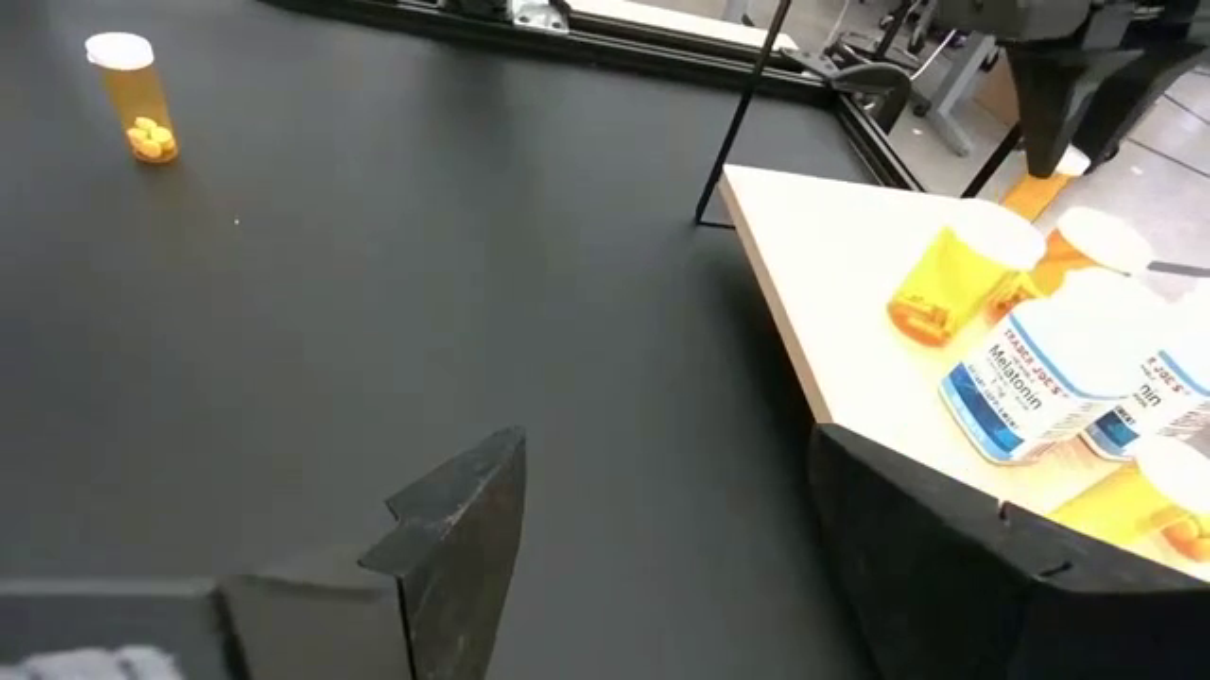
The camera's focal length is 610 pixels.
Operator: Suppose the fingers open to 0.076 m. Is the pill bottle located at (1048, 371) narrow enough to slip between them? Return a boolean.
Robot: True
Operator: Tell me whether the white cap located at (120, 50) needs to go down or up in the image to reach the pill bottle.
Robot: Down
Operator: Across the image, toward the white cap located at (120, 50), which way does the pill bottle need to go? Left or right?
Robot: Left
